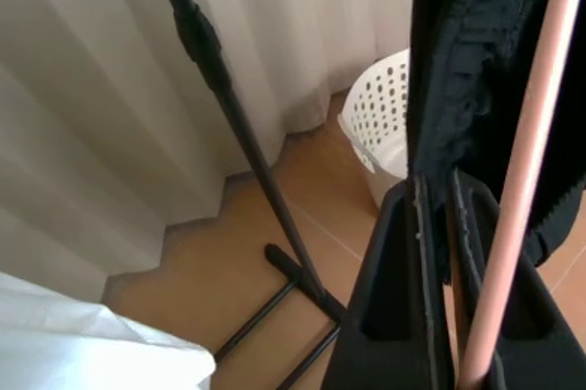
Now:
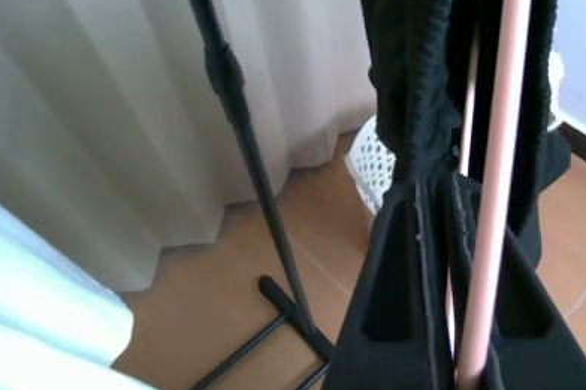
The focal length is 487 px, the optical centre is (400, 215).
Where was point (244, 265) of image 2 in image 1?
[251, 235]
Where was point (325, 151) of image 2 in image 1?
[318, 113]
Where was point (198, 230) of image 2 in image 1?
[200, 206]
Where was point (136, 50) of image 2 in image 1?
[111, 24]
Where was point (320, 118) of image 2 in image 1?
[310, 80]
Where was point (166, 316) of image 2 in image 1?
[178, 291]
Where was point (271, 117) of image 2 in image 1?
[259, 83]
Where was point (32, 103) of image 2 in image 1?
[12, 90]
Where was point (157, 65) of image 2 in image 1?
[135, 38]
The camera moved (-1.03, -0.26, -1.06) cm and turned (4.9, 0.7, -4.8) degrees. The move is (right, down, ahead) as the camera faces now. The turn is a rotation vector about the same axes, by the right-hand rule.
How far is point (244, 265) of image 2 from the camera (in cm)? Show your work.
Same point in image 1: (251, 235)
Lens distortion: small
With the camera's turn undone = (251, 235) rotated by (-4.9, -0.7, 4.8) degrees = (241, 264)
Shift in x = 241 - 244 = -3 px, too small to triangulate
Depth by eye ~ 129.0 cm
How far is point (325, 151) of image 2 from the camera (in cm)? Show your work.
Same point in image 1: (318, 113)
Lens distortion: small
With the camera's turn undone = (318, 113) rotated by (-4.9, -0.7, 4.8) degrees = (320, 149)
Shift in x = 320 - 325 = -5 px, too small to triangulate
Depth by eye ~ 141.0 cm
